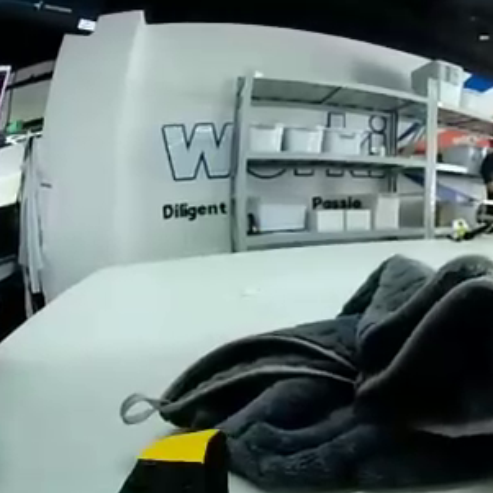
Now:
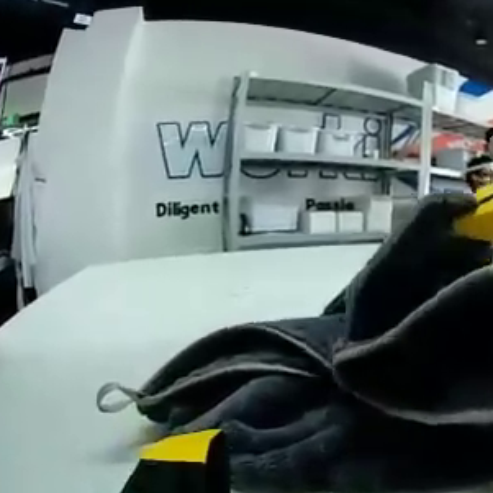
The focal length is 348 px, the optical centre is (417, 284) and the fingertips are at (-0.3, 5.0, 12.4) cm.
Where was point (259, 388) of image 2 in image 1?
[286, 391]
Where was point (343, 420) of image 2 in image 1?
[369, 419]
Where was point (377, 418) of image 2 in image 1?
[402, 415]
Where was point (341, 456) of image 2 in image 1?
[370, 454]
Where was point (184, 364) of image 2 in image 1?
[206, 369]
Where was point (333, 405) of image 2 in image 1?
[359, 404]
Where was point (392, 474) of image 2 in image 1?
[419, 470]
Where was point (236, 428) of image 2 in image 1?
[266, 430]
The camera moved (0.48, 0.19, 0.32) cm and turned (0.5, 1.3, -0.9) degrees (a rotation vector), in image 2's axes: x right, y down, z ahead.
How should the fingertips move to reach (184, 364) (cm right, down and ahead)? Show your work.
Match in image 1: (206, 369)
Lens distortion: too large to triangulate
Depth by eye ≈ 19.8 cm
Right of the camera ≈ -16.2 cm
Down from the camera ≈ 5.5 cm
Offset = (right, down, depth) - fingertips = (-16.2, 5.5, 19.8) - (-0.3, 5.0, 12.4) = (-15.9, 0.5, 7.4) cm
Between the fingers? no
